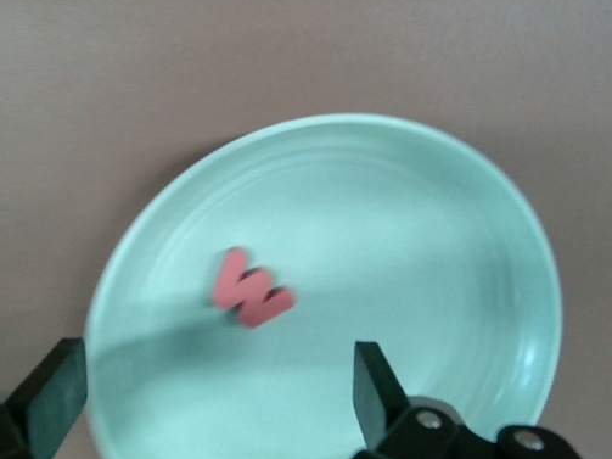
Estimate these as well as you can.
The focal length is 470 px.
In the eye-in-hand camera, how far vertically is the green plate at (404, 244) from the gripper's approach line? Use centimeters. -> 2.7 up
Is it a move to the right to line the TCP up with the green plate at (404, 244)? (yes/no) -> yes
Robot, how far forward along the approach axis is the green plate at (404, 244) from your fingertips? Use centimeters. Just the number. -> 4.5
